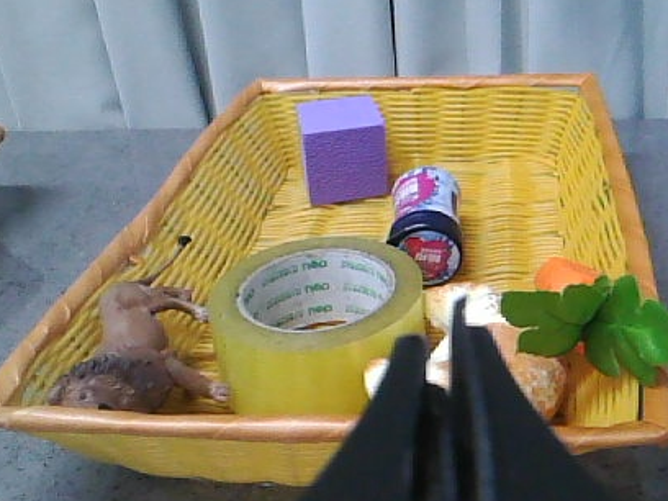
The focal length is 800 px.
<question>how far ahead along the gripper direction is the brown toy animal @ (123, 356)
In cm, please. A rough figure will do. Don't use digits.</question>
<answer>twenty-three centimetres</answer>
<question>How far ahead of your fingertips is the small pink-and-black container @ (429, 225), counting only the way the gripper faces? In cm, please. A rough figure will do. Don't use digits.</question>
<answer>thirty-five centimetres</answer>
<question>Give the along-axis distance from the fingertip plane to the yellow basket @ (618, 208). In cm, please. A rough figure will do. Don't use digits.</question>
<answer>thirty-two centimetres</answer>
<question>Which way is the brown toy animal @ (123, 356) from the fingertips, left or right, and how far? In cm, please. A rough figure will do. Don't use digits.</question>
<answer>left fifteen centimetres</answer>
